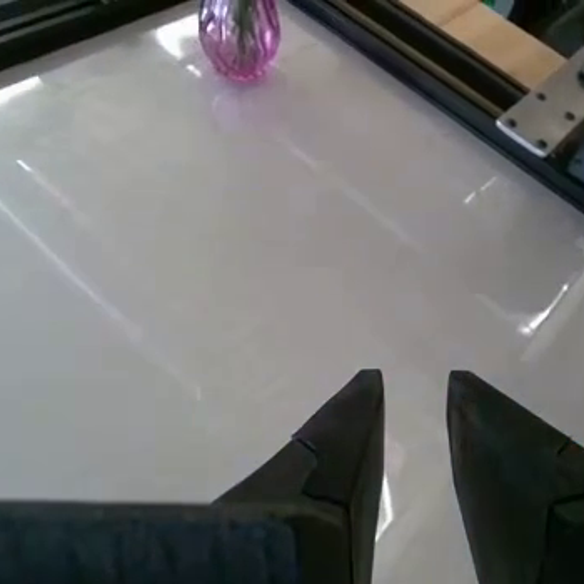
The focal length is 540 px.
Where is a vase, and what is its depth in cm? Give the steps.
Position in the image: (241, 39)
Opposite edges: (201, 40), (279, 40)
Size in the image = 279 - 201 = 78 px
Physical size ≈ 5.9 cm
Depth = focal length · physical size / size in the image = 540 · 5.9 / 78 = 40.8 cm
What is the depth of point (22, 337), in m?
0.288
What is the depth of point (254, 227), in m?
0.358
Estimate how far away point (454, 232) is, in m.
0.392
